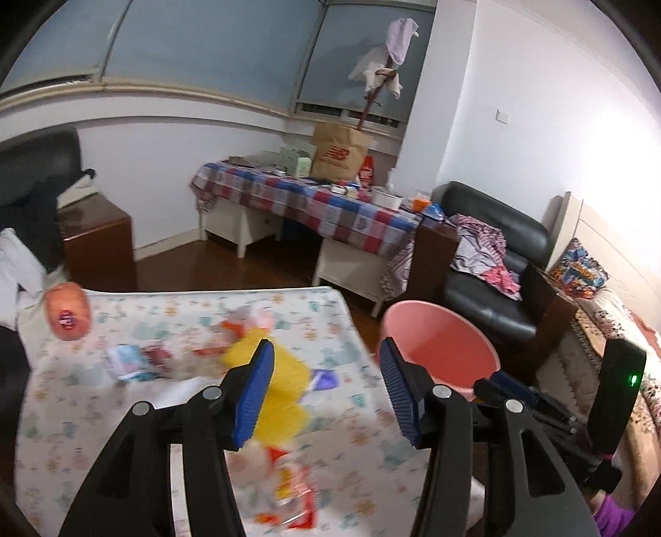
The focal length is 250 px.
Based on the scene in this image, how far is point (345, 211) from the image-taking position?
1118 mm

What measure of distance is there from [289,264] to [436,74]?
161.0 centimetres

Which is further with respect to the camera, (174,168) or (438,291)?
(174,168)

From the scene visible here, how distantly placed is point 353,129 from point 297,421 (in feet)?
4.890

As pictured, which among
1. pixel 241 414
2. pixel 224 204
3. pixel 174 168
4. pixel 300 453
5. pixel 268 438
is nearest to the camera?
pixel 241 414

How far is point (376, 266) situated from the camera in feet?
3.937

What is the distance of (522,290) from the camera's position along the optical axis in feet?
3.665

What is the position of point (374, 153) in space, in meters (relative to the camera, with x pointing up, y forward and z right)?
(0.919, 1.659, 0.327)

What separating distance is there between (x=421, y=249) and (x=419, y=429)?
3.358 feet

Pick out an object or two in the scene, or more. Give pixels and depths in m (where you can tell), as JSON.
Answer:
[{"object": "pink bucket", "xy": [438, 351], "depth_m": 0.482}, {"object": "purple wrapper", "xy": [324, 380], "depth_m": 0.288}, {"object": "orange fruit", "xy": [67, 311]}, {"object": "floral-covered table", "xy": [62, 413]}, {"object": "yellow foam net", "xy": [285, 384]}]

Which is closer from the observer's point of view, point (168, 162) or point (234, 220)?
point (168, 162)

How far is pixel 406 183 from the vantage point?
1.512m

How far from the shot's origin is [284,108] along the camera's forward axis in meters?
1.696

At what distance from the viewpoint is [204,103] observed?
1.052 m

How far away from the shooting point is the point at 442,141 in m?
1.312

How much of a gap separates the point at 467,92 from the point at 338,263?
146.4cm

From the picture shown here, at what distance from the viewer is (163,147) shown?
1.024 meters

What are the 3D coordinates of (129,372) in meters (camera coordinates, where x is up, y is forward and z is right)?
(-0.104, 0.208, -0.226)
